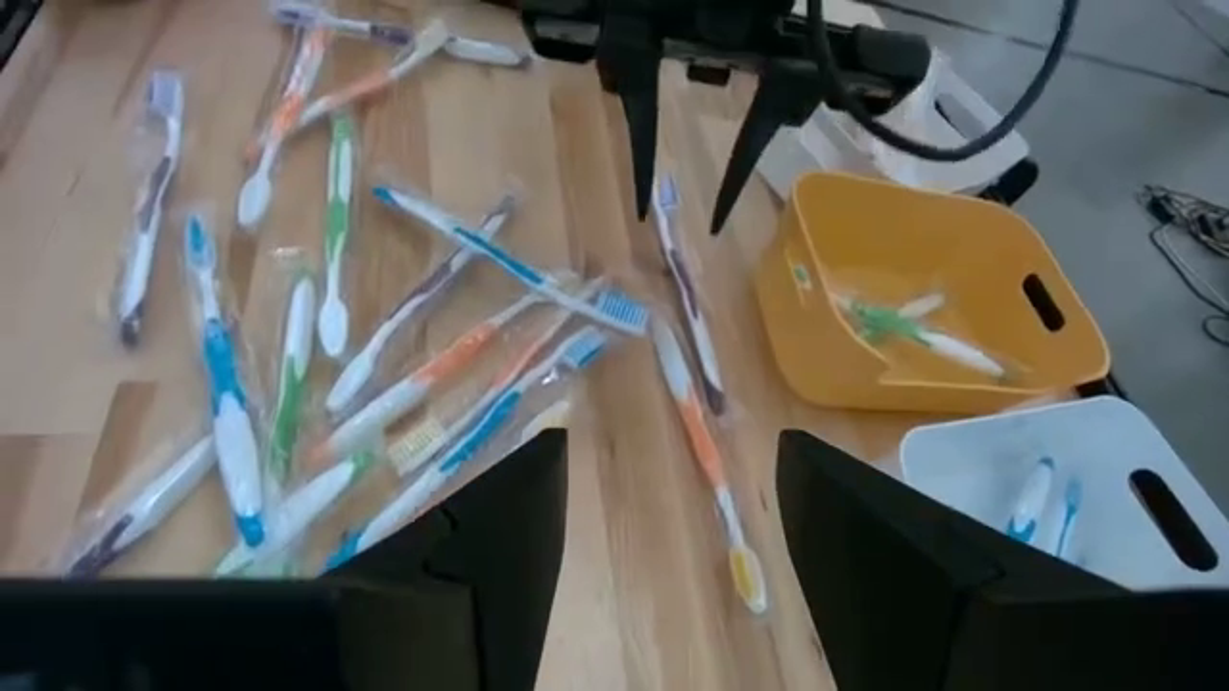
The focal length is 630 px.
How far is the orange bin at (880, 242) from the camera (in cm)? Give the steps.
Actual size ≈ 21.2 cm
Edge pixels: (756, 286), (1082, 303)
Apparent size = √((1082 - 756)² + (303 - 286)²) = 326 px
Distance = focal length · actual size / apparent size = 630 · 21.2 / 326 = 41.0 cm
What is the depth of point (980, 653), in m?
0.06
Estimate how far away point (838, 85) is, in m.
0.28
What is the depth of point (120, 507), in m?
0.25
